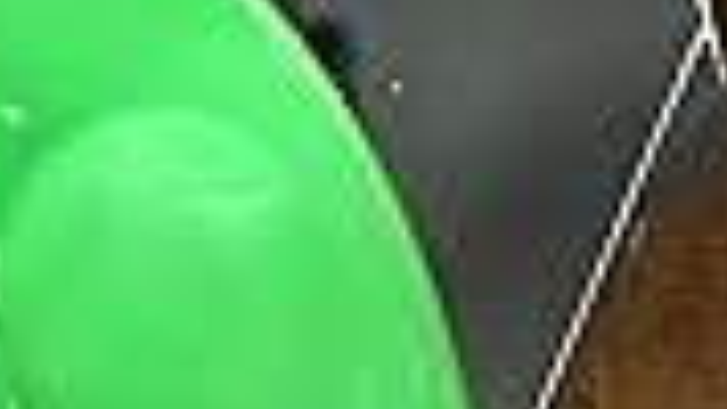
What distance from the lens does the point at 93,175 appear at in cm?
17.2

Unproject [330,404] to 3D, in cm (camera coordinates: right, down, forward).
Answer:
(-0.7, 4.1, 15.3)

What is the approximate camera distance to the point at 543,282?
17.52 inches

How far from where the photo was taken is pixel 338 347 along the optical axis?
15.0 cm

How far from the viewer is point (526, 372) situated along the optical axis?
0.452 meters

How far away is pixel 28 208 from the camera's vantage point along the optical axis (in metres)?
0.178

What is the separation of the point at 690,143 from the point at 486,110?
0.112m

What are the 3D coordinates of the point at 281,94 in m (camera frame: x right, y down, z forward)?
(-0.015, -0.020, 0.134)

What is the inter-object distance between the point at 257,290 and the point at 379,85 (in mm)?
342

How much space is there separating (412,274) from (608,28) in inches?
13.46

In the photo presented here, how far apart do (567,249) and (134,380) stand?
1.037ft

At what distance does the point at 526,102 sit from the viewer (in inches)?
17.40

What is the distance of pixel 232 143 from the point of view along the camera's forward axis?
15.9 cm

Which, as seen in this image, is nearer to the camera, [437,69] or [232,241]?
[232,241]

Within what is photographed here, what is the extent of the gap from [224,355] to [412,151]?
0.330 metres

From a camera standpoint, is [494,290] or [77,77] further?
[494,290]

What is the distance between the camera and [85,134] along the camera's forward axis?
0.171 m

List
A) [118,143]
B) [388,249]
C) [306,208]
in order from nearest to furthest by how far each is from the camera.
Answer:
[388,249], [306,208], [118,143]

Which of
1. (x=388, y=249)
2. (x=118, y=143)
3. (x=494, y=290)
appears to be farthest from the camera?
(x=494, y=290)

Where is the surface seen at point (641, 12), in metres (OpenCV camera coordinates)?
(0.150, -0.105, 0.410)

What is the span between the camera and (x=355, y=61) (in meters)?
0.489

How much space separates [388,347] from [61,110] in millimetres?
96
